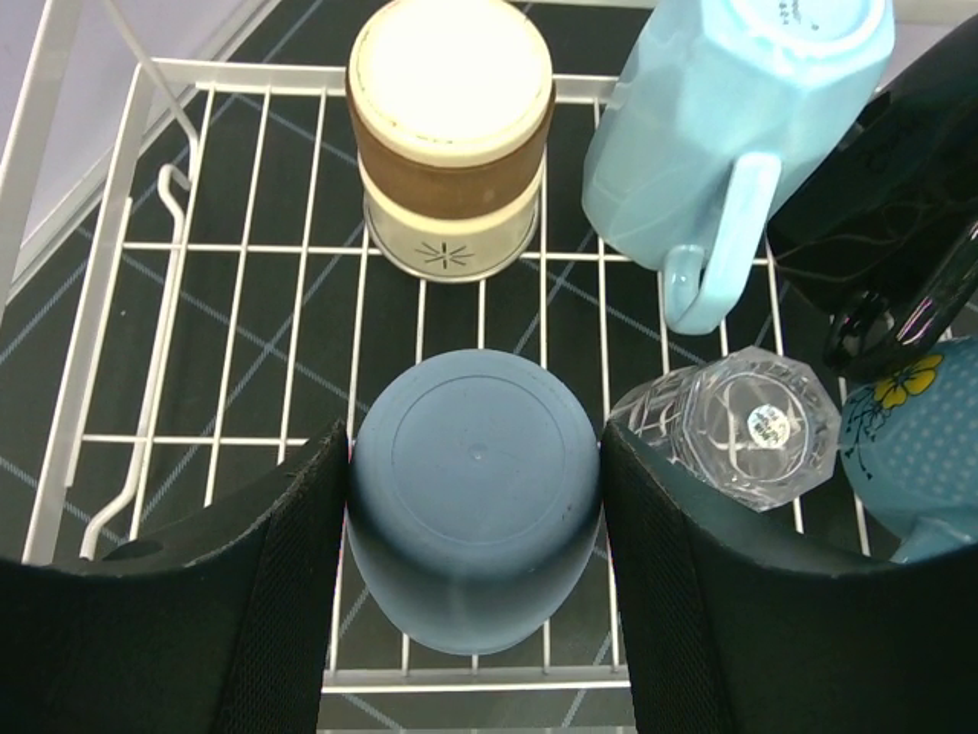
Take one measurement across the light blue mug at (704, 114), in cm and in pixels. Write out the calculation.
Real size ≈ 7.3 cm
Endpoints: (627, 64), (805, 180)
Size in the image = √((805 − 627)² + (180 − 64)²) = 212 px
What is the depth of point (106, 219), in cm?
24.8
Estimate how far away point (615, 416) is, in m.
0.245
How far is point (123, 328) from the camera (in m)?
0.292
